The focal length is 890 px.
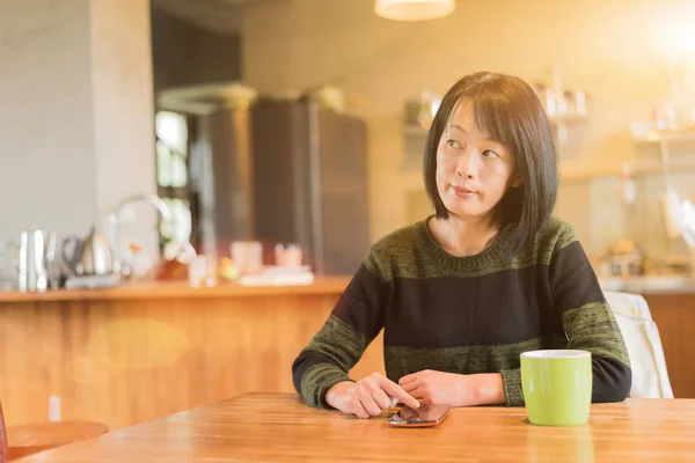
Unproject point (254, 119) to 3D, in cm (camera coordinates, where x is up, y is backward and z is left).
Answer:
(69, -550, 58)

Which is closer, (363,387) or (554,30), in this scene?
(363,387)

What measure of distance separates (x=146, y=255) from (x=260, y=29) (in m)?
2.48

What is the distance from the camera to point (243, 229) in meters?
5.52

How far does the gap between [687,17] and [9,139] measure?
389cm

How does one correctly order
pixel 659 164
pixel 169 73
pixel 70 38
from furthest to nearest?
pixel 169 73 → pixel 659 164 → pixel 70 38

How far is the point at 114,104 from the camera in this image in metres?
4.38

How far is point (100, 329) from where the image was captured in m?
3.36

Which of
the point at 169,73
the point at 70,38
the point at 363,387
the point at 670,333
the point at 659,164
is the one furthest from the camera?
the point at 169,73

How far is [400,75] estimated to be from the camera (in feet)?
19.5

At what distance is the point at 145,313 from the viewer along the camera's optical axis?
334cm

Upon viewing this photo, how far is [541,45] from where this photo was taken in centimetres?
556

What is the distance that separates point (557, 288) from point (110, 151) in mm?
3285

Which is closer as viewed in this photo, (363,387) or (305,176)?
(363,387)

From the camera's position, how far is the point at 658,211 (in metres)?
5.30

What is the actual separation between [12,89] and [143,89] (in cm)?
64

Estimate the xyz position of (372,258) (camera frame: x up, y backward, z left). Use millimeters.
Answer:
(-48, -1584, -44)

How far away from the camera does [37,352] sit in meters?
3.39

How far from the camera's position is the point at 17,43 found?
14.3ft

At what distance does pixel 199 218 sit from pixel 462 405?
522cm

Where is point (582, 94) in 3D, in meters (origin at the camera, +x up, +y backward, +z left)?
(0.82, -5.32, -1.40)

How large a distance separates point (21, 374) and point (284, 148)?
243 centimetres

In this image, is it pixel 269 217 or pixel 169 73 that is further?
pixel 169 73
